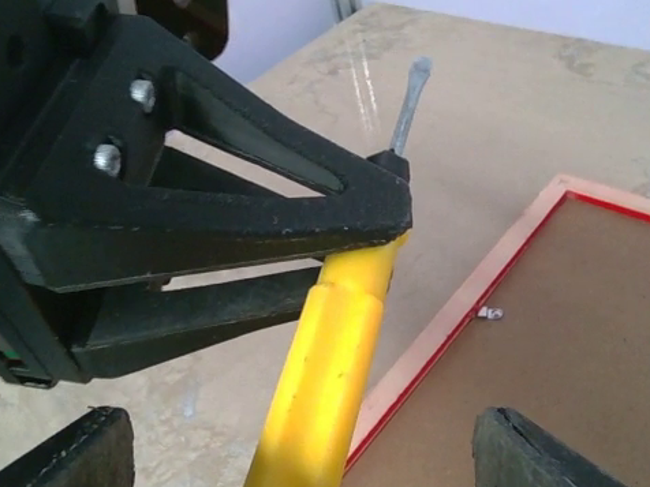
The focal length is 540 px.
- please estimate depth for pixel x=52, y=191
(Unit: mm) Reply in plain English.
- Close to 88 mm.
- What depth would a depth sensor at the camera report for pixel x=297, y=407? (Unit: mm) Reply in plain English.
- 98 mm from the camera.
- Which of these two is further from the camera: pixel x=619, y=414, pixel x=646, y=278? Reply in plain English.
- Pixel x=646, y=278 is more distant.
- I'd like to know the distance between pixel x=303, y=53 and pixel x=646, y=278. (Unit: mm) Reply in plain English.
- approx 491 mm
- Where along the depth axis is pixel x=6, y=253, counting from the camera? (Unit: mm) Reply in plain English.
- Depth: 91 mm.
